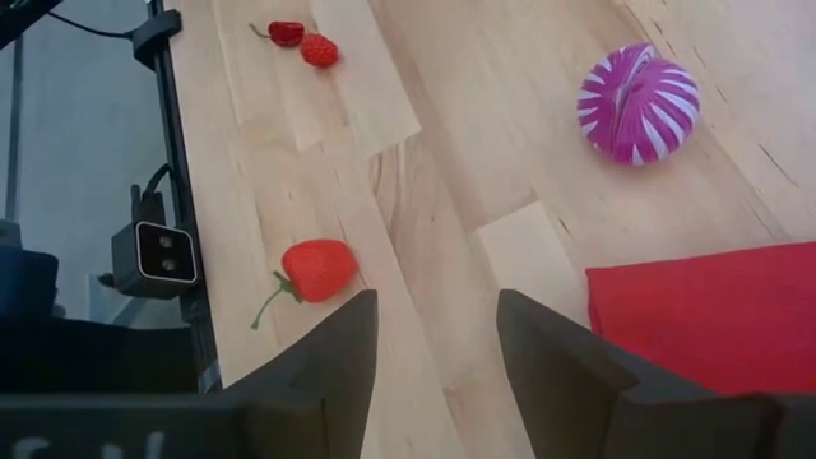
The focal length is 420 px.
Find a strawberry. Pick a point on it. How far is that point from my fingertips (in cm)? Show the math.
Where the fingertips would meet: at (444, 303), depth: about 10.9 cm
Strawberry: at (316, 270), depth: about 24.8 cm
Ahead = object depth - fingertip depth = 24.8 - 10.9 = 13.9 cm
Right of the fingertips: about -6.3 cm
Down from the fingertips: about 0.4 cm
Distance = sqrt(ahead^2 + right^2 + down^2) = sqrt(13.9^2 + (-6.3)^2 + 0.4^2) = 15.3 cm
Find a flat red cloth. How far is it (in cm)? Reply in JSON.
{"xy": [714, 313], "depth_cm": 17.6}
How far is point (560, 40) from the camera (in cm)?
25.8
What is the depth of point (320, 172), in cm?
29.9
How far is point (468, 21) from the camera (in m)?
0.29
